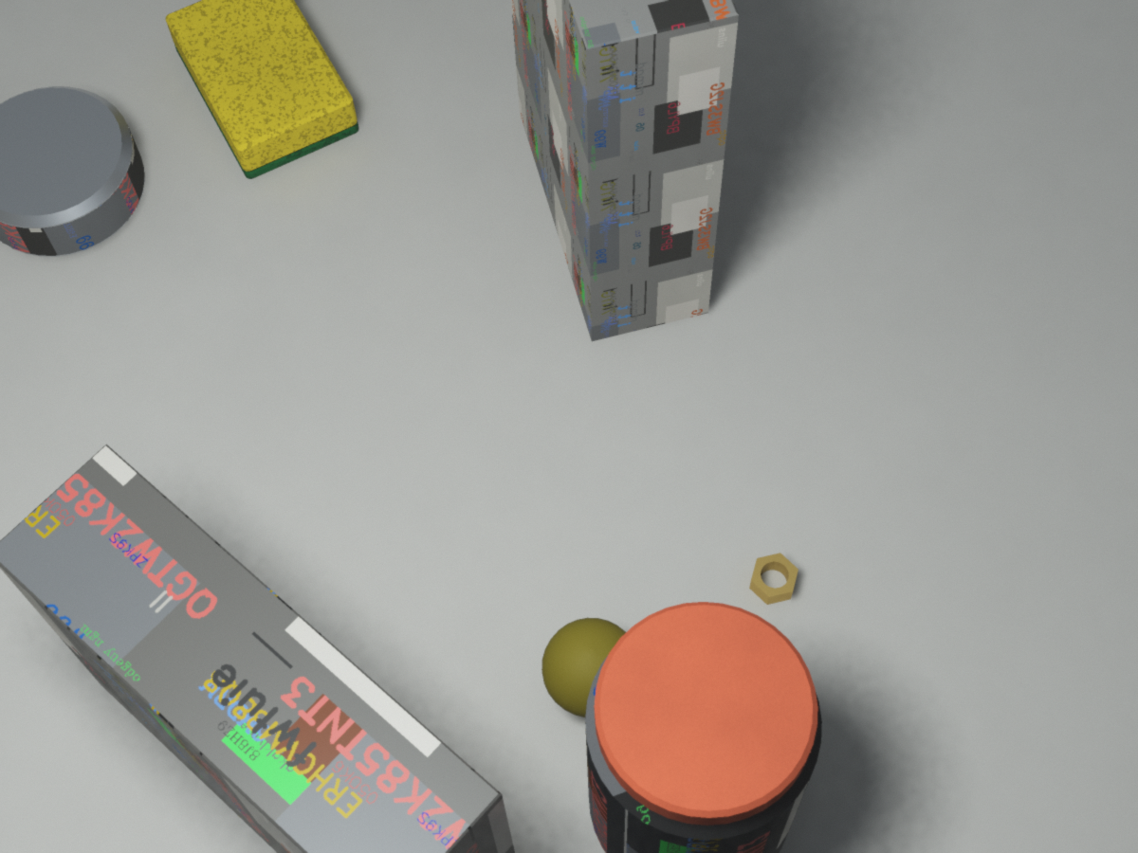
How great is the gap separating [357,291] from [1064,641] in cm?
37.4

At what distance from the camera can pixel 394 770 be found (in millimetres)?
585

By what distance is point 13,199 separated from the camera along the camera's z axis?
0.840 m

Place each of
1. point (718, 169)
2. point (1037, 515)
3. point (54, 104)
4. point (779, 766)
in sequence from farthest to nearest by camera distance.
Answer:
1. point (54, 104)
2. point (1037, 515)
3. point (718, 169)
4. point (779, 766)

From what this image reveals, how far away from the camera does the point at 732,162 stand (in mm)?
882

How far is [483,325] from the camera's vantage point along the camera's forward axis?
0.843 metres

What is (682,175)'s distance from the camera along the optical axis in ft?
2.392

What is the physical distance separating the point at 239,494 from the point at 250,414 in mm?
42

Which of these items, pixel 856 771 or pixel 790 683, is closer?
pixel 790 683

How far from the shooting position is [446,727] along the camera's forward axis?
75.3 centimetres

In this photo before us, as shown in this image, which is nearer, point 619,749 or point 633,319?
point 619,749

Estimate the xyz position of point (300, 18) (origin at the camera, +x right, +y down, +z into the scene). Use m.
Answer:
(-0.140, -0.212, 0.895)

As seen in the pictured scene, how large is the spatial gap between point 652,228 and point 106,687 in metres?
0.310

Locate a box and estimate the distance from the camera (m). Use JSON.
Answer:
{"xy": [630, 146], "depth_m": 0.700}

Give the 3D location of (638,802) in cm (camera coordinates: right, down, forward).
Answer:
(2.5, 13.4, 61.5)

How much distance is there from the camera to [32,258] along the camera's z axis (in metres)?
0.866

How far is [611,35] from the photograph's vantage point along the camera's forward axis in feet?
2.097

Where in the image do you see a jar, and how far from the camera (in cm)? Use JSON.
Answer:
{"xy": [700, 735], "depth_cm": 60.9}

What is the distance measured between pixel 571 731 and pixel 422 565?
0.104 meters
